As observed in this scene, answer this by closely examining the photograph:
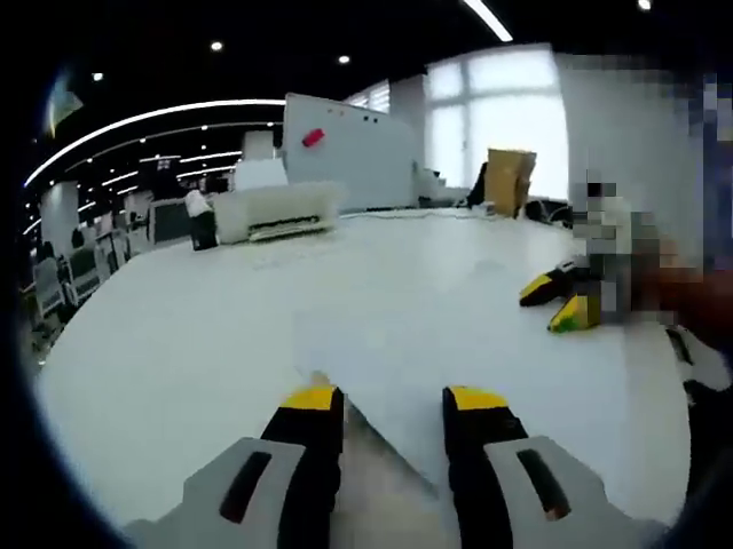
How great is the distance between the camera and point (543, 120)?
5.258 feet

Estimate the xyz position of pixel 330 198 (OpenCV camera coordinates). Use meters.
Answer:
(-0.188, -0.255, 0.751)

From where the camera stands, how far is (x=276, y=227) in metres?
0.679

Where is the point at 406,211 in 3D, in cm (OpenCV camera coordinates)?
(9.9, -35.0, 126.9)

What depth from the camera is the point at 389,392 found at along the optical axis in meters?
0.131

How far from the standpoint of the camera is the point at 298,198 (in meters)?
0.677

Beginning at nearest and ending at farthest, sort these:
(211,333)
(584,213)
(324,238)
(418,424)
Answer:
(418,424)
(211,333)
(584,213)
(324,238)

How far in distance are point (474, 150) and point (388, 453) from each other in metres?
2.792

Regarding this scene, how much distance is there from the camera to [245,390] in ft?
0.419

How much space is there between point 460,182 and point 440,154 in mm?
448

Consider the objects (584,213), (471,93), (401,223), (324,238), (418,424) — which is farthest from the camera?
(471,93)

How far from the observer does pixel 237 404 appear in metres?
0.115

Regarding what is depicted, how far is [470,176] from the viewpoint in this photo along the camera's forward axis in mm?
2409

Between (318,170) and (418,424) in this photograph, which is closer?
(418,424)

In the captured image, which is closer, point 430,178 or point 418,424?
point 418,424

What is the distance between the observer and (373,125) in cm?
116.9

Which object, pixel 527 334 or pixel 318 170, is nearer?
pixel 527 334

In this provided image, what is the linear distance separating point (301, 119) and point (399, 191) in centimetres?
74.9

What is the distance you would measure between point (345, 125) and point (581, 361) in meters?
1.293

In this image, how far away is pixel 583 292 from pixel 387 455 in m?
0.233

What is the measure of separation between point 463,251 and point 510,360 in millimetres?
348

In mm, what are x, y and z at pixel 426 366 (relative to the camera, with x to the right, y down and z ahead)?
(26, 61, 155)

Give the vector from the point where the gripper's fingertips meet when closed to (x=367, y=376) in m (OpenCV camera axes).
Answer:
(-0.011, 0.014, 0.021)

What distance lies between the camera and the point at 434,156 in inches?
105.15

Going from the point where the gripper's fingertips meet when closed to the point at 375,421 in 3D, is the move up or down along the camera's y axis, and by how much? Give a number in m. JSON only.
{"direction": "down", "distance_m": 0.025}

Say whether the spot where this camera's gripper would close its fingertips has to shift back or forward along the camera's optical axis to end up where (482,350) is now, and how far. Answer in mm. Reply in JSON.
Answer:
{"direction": "forward", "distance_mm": 45}

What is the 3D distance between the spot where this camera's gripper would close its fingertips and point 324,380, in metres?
0.045
